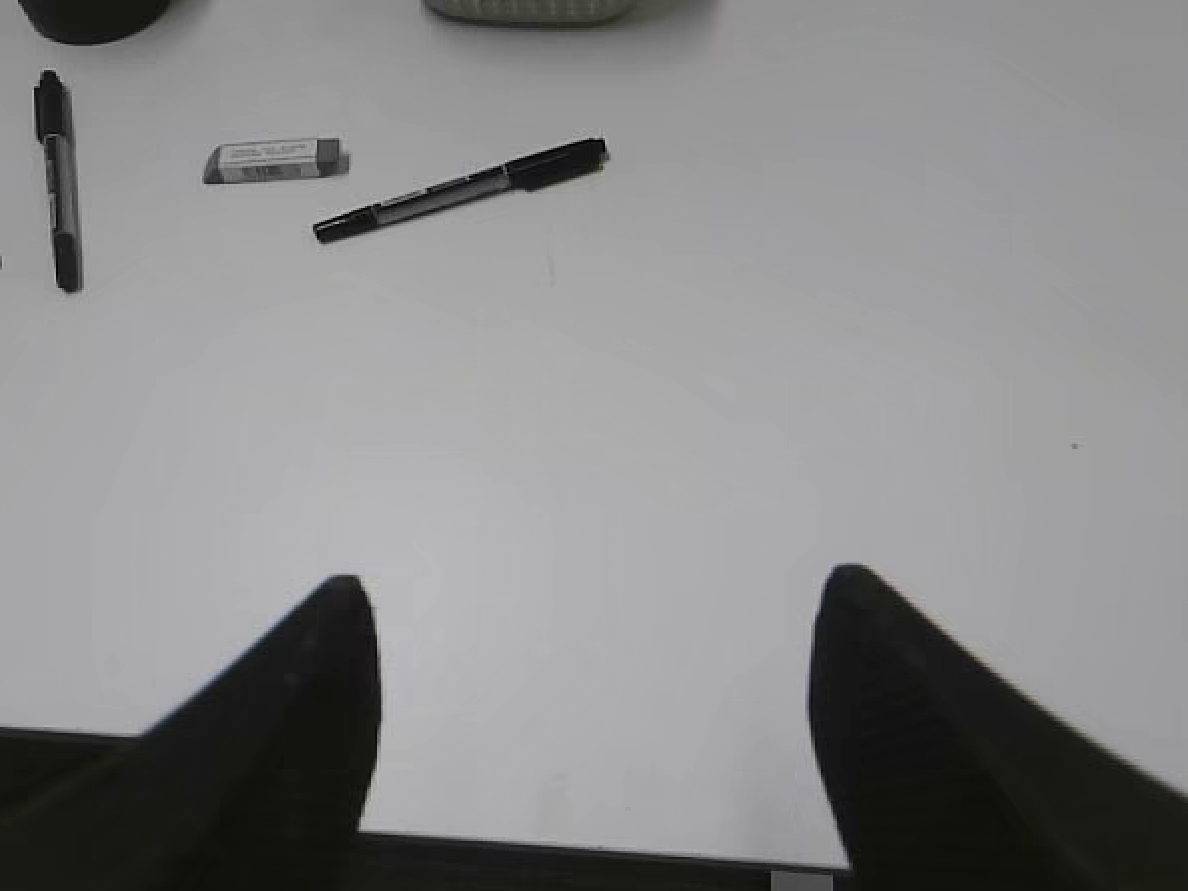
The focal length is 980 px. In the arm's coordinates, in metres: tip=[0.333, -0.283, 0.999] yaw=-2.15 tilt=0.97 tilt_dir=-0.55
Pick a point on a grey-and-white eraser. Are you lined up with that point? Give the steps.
Grey-and-white eraser: pixel (265, 161)
Where the gripper would land if lowered vertically: (626, 883)
Gap right in the image ≈ -0.154 m
Gap up in the image ≈ 0.305 m
Image right, in the arm's axes = (cos(yaw), sin(yaw)) = (cos(-2.15), sin(-2.15)) = (-0.547, -0.837)
Image up, in the arm's axes = (-sin(yaw), cos(yaw)) = (0.837, -0.547)
Move = gap right × image right + gap up × image up = -0.154 × (-0.547, -0.837) + 0.305 × (0.837, -0.547) = (0.340, -0.038) m
Target = tip + move = (0.333, -0.283) + (0.340, -0.038) = (0.673, -0.321) m
Distance to move = √(0.340² + (-0.038)²) = 0.342 m
Lined up (within 0.02 m)? 0.342 ≥ 0.02, so no
